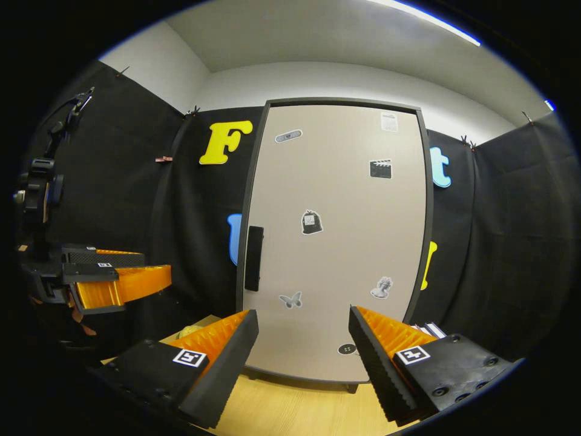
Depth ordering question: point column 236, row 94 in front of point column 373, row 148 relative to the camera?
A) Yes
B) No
B) No

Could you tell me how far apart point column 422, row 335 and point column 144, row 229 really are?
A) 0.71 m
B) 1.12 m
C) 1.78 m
B) 1.12 m

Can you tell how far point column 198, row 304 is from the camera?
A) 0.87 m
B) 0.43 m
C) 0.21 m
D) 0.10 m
A) 0.87 m

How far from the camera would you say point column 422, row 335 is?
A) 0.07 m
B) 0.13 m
A) 0.07 m

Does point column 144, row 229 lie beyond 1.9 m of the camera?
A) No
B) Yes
A) No

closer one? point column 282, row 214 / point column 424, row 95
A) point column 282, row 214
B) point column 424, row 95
A) point column 282, row 214

